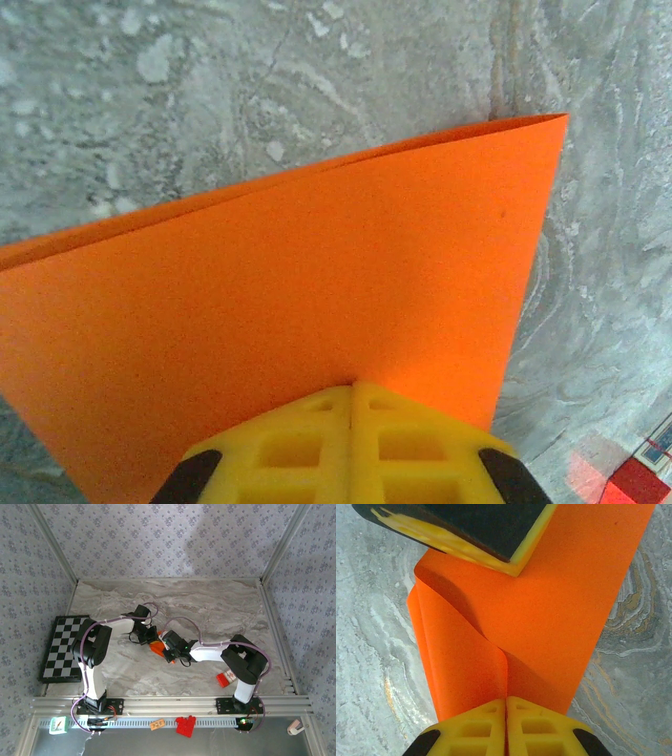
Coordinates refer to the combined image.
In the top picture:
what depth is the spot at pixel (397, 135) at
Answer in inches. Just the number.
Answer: 2.7
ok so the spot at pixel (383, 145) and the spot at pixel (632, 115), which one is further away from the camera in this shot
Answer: spot at pixel (632, 115)
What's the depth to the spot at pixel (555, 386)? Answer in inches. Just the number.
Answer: 6.4
